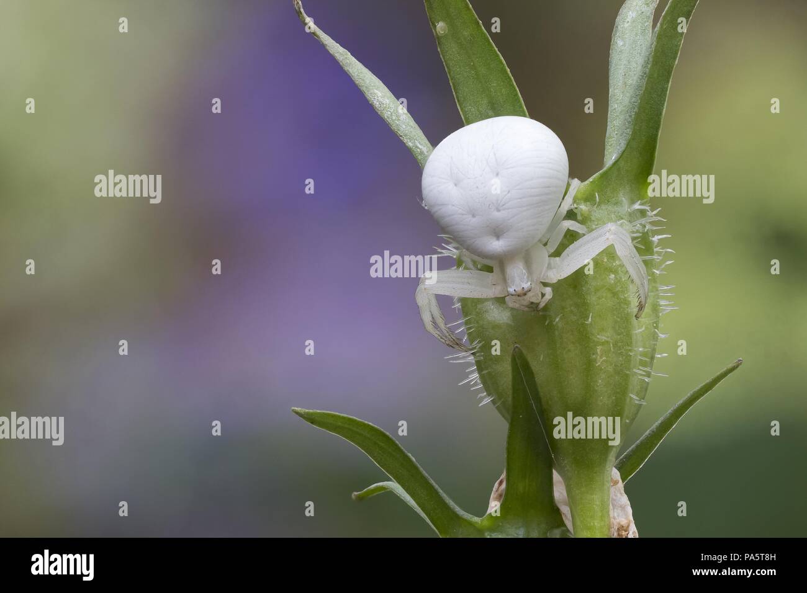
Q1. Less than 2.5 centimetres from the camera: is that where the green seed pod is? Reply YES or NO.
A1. NO

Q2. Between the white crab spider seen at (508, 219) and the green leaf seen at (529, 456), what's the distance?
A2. 1.2 centimetres

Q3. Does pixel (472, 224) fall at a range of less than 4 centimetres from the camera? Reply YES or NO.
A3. NO

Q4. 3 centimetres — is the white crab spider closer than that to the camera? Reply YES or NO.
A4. NO

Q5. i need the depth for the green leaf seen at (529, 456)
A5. 5.6 centimetres

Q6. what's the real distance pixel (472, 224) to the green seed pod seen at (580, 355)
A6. 0.9 centimetres

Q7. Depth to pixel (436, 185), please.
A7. 5.2 centimetres

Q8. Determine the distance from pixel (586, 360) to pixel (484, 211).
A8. 0.9 centimetres

